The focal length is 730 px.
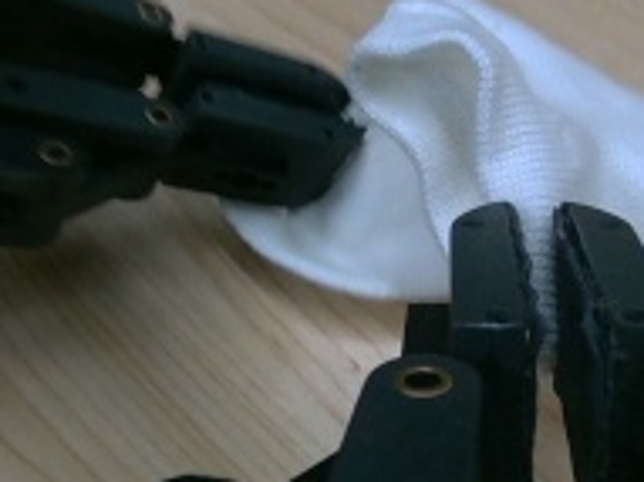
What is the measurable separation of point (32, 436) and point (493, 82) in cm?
11.8

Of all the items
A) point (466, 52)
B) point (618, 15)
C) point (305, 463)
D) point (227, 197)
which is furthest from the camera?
point (618, 15)

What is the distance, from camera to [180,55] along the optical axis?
0.155m

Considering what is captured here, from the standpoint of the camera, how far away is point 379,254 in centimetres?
15.4

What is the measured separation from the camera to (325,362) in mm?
154

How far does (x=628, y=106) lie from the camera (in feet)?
0.494

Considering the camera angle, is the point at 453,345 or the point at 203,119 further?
the point at 203,119

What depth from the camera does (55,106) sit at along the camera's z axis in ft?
0.434

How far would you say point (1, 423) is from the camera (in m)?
0.168

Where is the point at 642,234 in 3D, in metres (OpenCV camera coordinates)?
(0.056, -0.001, 0.120)

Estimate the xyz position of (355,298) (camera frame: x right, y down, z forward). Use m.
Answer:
(0.008, 0.012, 0.161)

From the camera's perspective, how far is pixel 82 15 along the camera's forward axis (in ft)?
0.481

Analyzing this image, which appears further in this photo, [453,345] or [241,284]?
[241,284]

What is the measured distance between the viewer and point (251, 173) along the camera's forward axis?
157 millimetres

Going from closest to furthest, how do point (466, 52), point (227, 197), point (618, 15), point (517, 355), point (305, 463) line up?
point (517, 355) → point (466, 52) → point (305, 463) → point (227, 197) → point (618, 15)

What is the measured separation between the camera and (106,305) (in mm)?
179

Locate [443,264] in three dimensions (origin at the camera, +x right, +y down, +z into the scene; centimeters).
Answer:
(2.4, 0.5, 14.3)

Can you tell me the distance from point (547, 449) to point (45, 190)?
0.094m

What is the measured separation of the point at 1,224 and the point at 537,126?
0.093 metres

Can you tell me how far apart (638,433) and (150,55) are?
12.2 centimetres

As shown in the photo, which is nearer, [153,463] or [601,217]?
[601,217]

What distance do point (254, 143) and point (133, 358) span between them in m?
0.054
